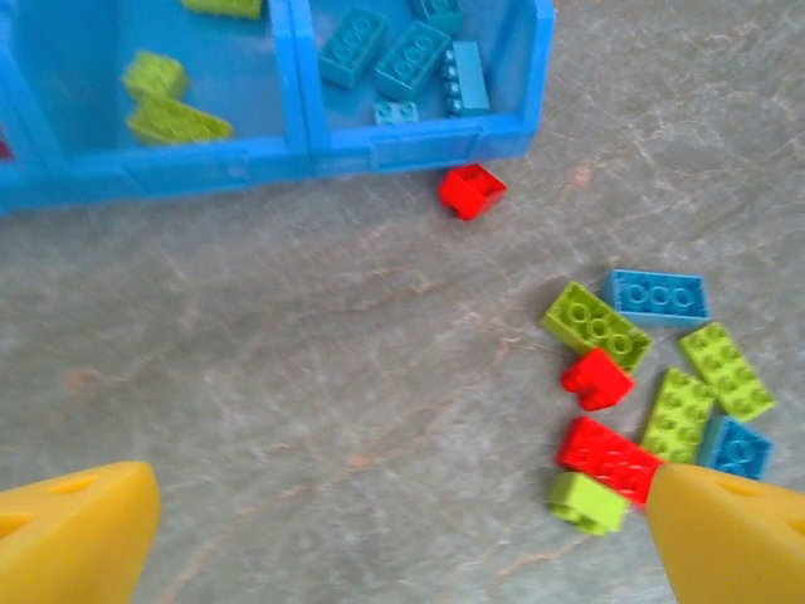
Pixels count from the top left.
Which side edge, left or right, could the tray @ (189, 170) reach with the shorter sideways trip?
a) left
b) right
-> a) left
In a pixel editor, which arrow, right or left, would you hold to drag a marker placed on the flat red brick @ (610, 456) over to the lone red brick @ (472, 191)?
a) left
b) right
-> a) left
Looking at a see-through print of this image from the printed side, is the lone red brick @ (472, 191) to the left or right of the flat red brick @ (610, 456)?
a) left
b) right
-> a) left
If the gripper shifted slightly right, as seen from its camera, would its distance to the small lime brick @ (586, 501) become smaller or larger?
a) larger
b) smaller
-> b) smaller
